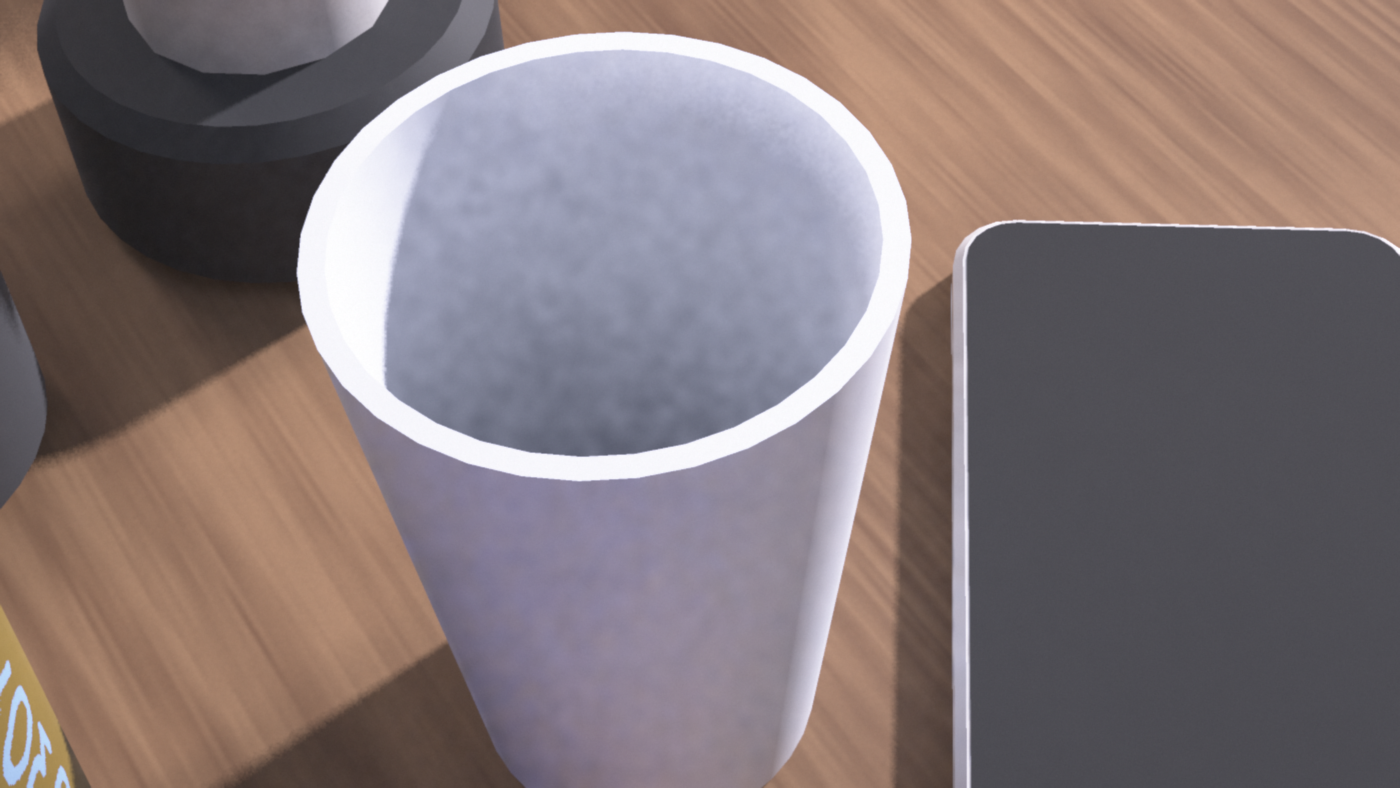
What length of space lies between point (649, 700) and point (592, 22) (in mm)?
174

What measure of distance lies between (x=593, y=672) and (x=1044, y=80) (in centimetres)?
17.3

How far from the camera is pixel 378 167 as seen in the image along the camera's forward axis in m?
0.254

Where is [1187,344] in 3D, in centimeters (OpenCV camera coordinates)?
(7.5, -0.8, 33.7)

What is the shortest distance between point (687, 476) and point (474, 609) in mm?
44

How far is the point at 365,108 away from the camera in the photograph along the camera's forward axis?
1.116 feet

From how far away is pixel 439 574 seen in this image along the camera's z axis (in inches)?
9.99

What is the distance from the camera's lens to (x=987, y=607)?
0.308m

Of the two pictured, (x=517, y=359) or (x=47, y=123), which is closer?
(x=517, y=359)

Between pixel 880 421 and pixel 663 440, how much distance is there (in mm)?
47

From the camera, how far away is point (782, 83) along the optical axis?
0.257 meters

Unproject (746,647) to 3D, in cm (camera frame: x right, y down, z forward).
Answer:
(0.5, 3.0, 26.1)

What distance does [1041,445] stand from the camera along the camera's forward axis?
326 millimetres

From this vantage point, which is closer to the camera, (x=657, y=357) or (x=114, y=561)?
(x=657, y=357)

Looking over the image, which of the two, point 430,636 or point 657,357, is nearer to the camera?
point 657,357

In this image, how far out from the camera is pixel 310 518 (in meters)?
0.332

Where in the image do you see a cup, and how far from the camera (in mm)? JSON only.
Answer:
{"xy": [609, 328], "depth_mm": 292}

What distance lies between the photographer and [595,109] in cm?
26.7
